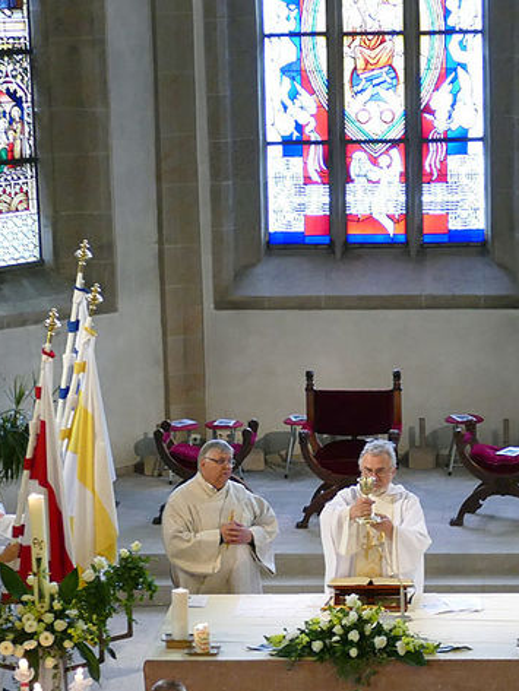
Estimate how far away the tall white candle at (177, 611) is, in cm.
939.1
